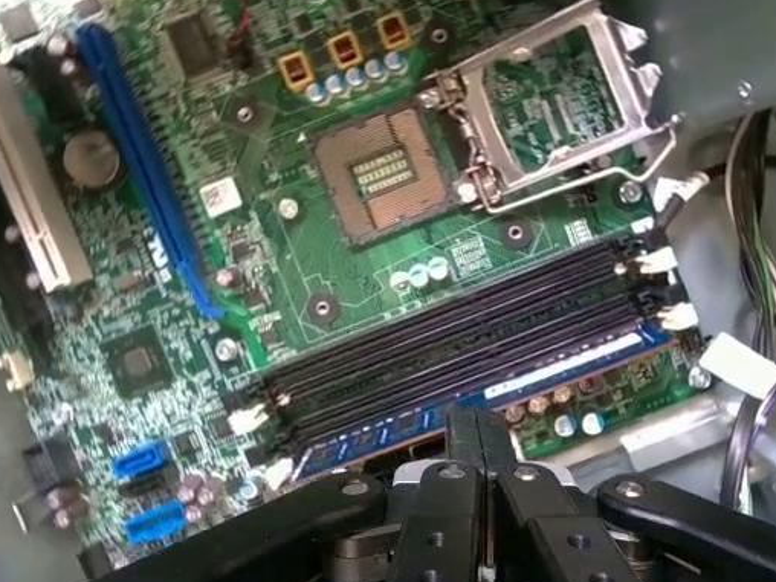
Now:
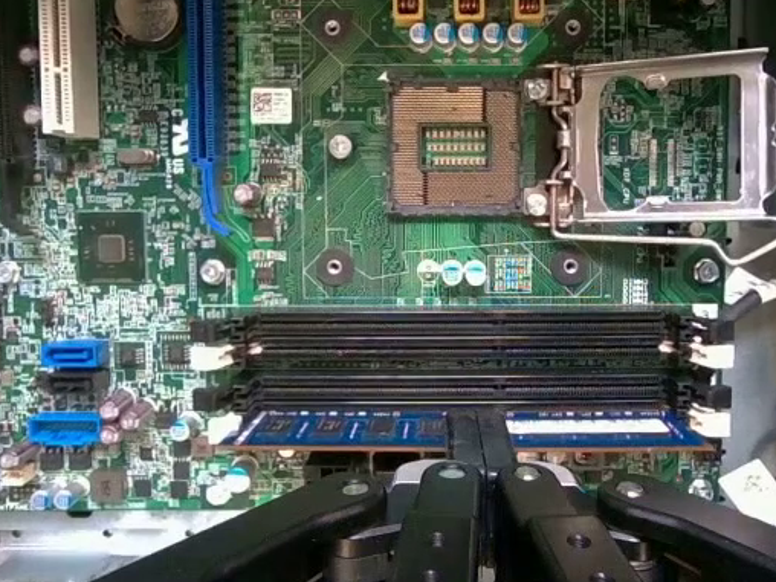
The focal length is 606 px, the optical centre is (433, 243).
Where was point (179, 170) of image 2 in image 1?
[167, 278]
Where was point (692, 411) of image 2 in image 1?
[660, 313]
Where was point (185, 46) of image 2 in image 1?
[133, 176]
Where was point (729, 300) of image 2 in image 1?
[659, 208]
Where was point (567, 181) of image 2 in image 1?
[483, 163]
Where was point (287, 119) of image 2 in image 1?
[238, 202]
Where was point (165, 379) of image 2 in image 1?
[222, 452]
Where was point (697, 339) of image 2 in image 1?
[643, 252]
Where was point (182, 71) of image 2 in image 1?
[138, 197]
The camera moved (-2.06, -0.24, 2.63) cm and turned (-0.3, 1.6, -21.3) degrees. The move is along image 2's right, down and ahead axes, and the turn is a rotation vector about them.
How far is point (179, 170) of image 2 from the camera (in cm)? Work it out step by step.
Match in image 1: (167, 278)
Lens distortion: small
Corrected for the turn = (167, 278) rotated by (0.3, -1.6, 21.3) degrees = (153, 172)
Shift in x = 153 - 179 = -26 px
Pixels from centre = 153 - 433 = -280 px
Depth = (focal length · move right - pixels from centre · move ahead) / shift = (606 · (-2.06) - (-280) · 2.63) / (-26) = (-1248.36 - (-736.4)) / (-26) = -511.96 / (-26) = 19.7 cm
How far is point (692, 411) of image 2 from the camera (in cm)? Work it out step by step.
Match in image 1: (660, 313)
Lens distortion: small
Corrected for the turn = (660, 313) rotated by (0.3, -1.6, 21.3) degrees = (601, 383)
Shift in x = 601 - 692 = -91 px
Pixels from centre = 601 - 433 = 168 px
Depth = (focal length · move right - pixels from centre · move ahead) / shift = (606 · (-2.06) - 168 · 2.63) / (-91) = (-1248.36 - 441.84) / (-91) = -1690.2 / (-91) = 18.6 cm
